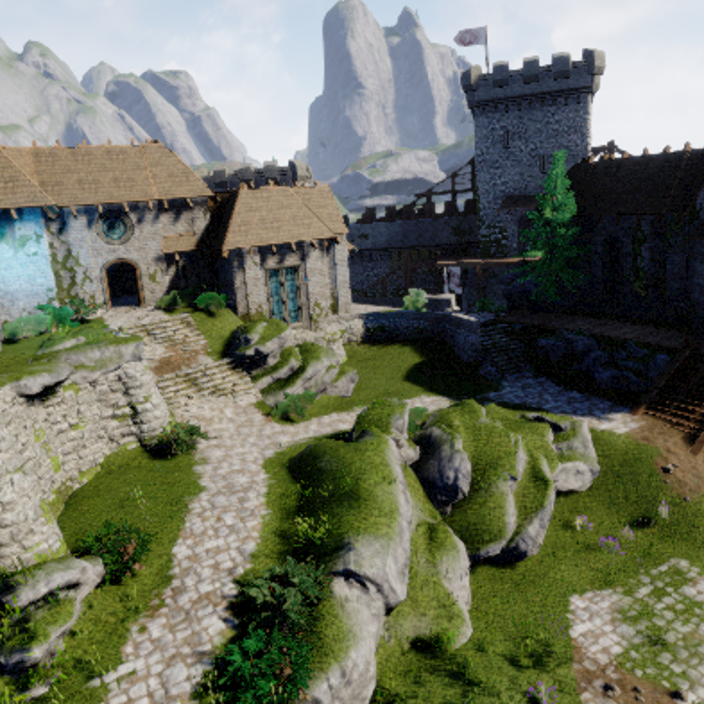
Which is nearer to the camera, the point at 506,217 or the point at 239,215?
the point at 239,215

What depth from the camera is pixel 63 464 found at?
1961cm

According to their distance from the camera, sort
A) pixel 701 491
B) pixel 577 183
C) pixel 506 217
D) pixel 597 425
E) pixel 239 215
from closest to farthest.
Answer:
pixel 701 491
pixel 597 425
pixel 239 215
pixel 577 183
pixel 506 217

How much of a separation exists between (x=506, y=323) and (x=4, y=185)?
91.8 ft

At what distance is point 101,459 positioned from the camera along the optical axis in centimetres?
2092

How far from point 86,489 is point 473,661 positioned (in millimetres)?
13409

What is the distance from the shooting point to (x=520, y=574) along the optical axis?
1863 cm

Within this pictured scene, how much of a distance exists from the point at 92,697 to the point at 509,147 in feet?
168

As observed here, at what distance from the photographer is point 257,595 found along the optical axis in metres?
13.9

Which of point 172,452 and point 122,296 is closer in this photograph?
point 172,452

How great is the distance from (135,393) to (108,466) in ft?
9.20

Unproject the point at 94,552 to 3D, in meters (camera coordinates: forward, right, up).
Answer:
(15.20, -6.79, -5.22)

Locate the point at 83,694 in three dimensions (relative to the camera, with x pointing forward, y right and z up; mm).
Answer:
(12308, -5643, -7123)

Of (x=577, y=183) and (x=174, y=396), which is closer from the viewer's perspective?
(x=174, y=396)

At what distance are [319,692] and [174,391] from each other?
1623 centimetres

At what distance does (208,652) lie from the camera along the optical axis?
13097 mm

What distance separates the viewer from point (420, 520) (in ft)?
62.6

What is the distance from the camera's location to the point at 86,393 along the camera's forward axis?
68.1ft

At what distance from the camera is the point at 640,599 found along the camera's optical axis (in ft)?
56.7

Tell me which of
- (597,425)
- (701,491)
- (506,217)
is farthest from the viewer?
(506,217)

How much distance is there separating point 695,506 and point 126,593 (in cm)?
1847

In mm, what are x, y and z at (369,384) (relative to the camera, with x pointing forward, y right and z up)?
(31683, 945, -1684)

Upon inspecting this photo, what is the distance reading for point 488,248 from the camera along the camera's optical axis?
5471 cm
